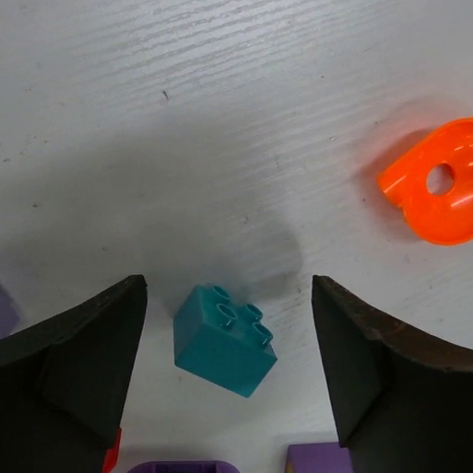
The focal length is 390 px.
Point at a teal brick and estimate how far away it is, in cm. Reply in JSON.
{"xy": [222, 340], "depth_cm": 13.1}
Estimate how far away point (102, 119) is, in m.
0.131
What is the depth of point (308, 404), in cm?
18.6
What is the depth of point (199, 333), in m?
0.129
